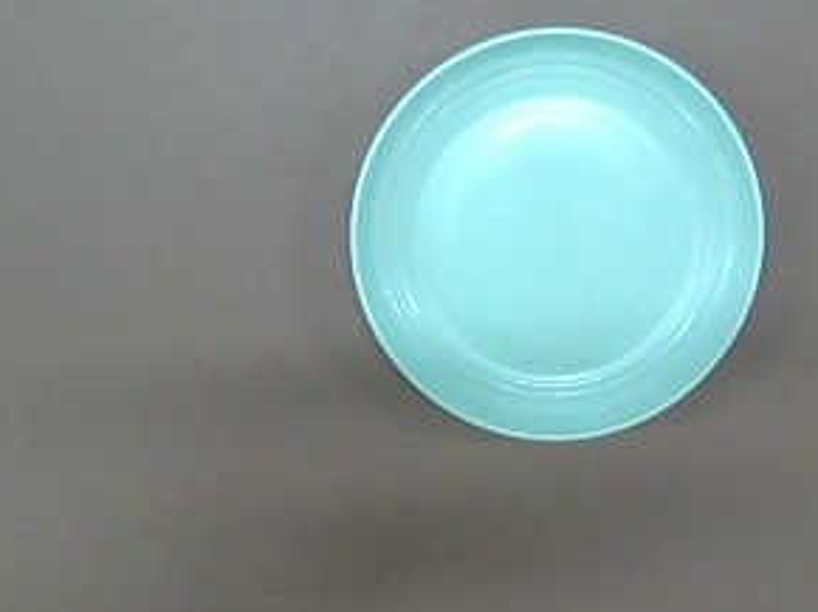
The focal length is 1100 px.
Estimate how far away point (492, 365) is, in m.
0.550
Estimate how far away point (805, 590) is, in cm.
59.1
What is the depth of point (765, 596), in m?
0.591
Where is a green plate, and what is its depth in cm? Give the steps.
Location: (559, 201)
Opposite edges: (351, 234), (762, 234)
Apparent size = 762 − 351 = 411 px
True size ≈ 19.7 cm
Distance from the camera = focal length × true size / apparent size = 1100 × 19.7 / 411 = 52.7 cm
